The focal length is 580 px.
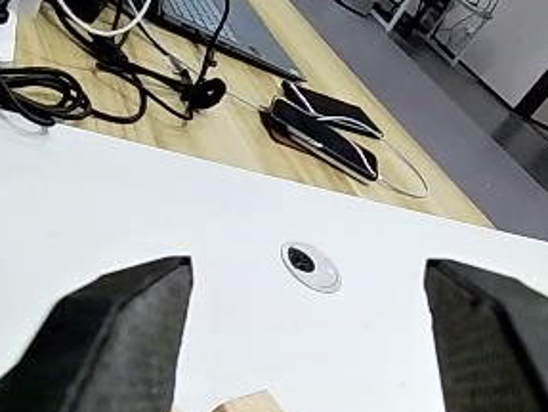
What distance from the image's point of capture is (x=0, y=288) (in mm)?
303

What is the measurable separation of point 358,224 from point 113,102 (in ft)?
0.85

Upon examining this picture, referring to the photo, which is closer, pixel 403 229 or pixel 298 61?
pixel 403 229

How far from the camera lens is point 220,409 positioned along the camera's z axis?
0.924 ft

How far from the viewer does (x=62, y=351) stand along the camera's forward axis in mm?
67

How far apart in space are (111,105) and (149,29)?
0.23 metres

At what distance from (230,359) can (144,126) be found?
0.890 ft

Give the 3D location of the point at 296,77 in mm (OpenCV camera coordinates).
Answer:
(36, -195, 903)

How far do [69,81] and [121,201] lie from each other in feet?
0.41

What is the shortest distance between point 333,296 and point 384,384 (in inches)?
3.36

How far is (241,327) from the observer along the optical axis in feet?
1.23

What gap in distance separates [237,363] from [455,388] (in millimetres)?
273

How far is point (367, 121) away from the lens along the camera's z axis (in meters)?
0.91

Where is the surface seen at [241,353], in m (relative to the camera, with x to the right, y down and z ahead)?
(-0.020, 0.092, 0.353)

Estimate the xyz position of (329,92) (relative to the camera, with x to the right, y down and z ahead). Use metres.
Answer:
(0.090, -0.182, 0.947)

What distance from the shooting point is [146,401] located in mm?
78

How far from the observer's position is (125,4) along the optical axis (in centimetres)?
68.2

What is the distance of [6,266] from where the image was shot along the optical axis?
31.7 centimetres

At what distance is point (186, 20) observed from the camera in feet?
2.61
